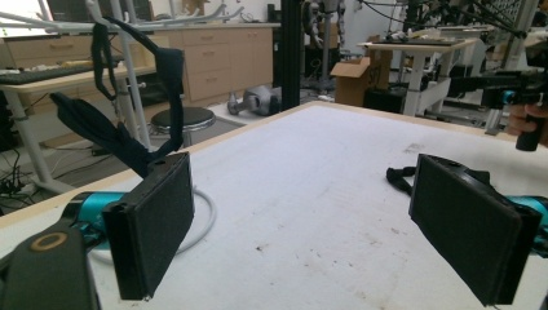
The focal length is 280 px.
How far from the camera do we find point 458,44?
6.062ft

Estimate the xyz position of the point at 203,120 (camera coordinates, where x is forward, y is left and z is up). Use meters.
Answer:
(1.378, 0.347, 0.167)

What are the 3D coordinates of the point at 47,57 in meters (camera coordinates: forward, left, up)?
(1.950, 1.591, 0.683)

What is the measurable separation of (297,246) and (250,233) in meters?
0.053

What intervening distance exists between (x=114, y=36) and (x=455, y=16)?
80.08 inches

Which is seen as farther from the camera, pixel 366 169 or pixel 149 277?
pixel 366 169

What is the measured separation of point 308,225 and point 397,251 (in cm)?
9.2

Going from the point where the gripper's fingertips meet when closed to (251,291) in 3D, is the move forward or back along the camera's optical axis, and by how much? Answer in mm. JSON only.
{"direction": "forward", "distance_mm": 121}

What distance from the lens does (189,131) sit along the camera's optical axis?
4.352 ft

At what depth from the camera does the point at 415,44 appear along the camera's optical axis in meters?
1.847

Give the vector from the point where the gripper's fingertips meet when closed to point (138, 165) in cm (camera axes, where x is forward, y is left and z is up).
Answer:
(9.3, 10.9, -0.1)

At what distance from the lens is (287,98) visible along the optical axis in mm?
1592

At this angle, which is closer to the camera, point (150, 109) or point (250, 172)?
point (250, 172)

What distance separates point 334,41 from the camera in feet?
11.999

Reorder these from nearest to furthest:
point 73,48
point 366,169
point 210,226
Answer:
point 210,226
point 366,169
point 73,48

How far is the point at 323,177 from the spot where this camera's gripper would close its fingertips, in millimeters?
297

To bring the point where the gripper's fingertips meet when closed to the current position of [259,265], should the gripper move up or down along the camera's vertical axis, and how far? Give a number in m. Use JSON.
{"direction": "down", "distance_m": 0.095}

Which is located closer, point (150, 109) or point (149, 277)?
point (149, 277)

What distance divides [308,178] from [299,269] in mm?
164

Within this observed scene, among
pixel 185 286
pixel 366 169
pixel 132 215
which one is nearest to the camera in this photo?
pixel 132 215

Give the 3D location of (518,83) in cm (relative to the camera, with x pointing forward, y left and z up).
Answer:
(38.1, -33.5, 9.8)

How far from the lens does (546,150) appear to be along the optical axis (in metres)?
0.478

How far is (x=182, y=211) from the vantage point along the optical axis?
8.9 centimetres

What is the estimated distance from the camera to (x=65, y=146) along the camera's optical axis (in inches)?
84.92

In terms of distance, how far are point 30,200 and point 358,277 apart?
1.823 meters

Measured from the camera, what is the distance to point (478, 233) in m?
0.068

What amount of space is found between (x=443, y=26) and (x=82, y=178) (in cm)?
237.0
